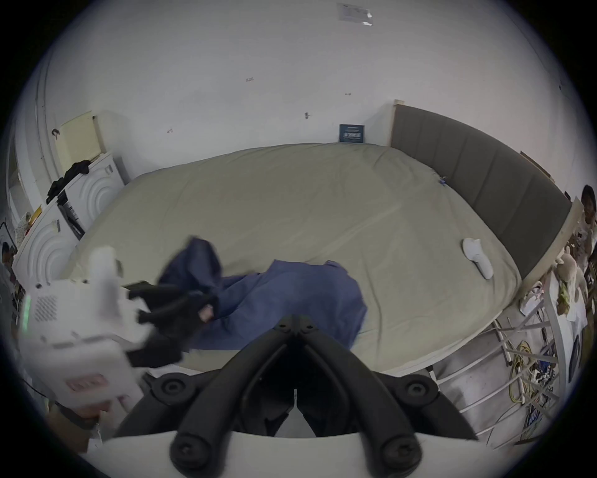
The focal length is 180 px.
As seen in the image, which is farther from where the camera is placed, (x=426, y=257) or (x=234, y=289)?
(x=426, y=257)

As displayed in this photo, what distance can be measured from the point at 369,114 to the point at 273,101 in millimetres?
639

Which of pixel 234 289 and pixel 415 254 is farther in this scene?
pixel 415 254

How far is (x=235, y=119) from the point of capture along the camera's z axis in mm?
930

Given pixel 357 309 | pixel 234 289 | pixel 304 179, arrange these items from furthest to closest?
1. pixel 304 179
2. pixel 234 289
3. pixel 357 309

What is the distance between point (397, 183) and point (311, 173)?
33.4 cm

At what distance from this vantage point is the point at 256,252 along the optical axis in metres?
0.394

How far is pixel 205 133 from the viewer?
0.963 meters

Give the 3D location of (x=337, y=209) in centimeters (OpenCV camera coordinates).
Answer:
(10.9, -8.4, 48.8)

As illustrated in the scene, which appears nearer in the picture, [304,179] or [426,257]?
[426,257]

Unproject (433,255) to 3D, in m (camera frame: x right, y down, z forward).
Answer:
(0.336, 0.038, 0.356)

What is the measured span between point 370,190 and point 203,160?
104.6 centimetres

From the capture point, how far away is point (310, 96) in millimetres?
867

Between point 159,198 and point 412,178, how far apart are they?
1.115 metres

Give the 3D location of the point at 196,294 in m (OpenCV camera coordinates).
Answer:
(-0.114, 0.062, 0.171)

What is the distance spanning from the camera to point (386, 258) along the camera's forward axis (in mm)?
364

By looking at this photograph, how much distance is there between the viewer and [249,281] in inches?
10.90

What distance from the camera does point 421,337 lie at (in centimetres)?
24.1

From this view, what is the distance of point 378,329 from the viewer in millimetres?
263

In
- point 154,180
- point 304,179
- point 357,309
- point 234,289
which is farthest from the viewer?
point 154,180

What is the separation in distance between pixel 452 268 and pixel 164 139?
171.0 cm

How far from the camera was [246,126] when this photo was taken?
974 mm

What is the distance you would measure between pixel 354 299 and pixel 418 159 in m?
0.880
